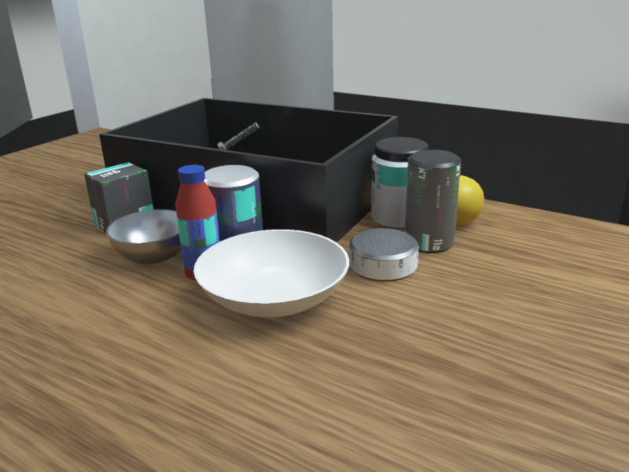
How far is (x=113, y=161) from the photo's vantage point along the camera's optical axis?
91.2cm

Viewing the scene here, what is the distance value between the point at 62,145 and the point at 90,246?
547mm

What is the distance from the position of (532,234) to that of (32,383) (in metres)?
0.639

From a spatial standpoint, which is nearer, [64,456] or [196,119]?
[64,456]

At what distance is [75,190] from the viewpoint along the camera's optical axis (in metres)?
1.028

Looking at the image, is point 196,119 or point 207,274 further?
point 196,119

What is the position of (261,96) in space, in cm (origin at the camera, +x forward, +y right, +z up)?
(268.4, -23.8, 62.5)

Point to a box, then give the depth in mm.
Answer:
(117, 193), 838 mm

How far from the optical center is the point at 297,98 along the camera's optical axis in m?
2.582

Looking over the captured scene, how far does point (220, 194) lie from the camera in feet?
2.391

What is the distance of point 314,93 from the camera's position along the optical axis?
254.6cm

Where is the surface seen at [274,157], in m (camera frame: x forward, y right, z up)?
(0.776, -0.052, 0.101)

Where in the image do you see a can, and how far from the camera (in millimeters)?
(383,254), 707 millimeters

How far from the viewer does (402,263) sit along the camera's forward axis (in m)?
0.709

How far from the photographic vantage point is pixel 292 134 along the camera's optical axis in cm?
104.4

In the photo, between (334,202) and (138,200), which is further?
(138,200)

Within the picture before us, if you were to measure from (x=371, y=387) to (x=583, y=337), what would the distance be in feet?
0.760

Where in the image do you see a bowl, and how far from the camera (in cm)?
(145,232), 82.5 cm

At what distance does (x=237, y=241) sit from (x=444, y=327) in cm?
27.1

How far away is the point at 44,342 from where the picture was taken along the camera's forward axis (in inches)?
24.61
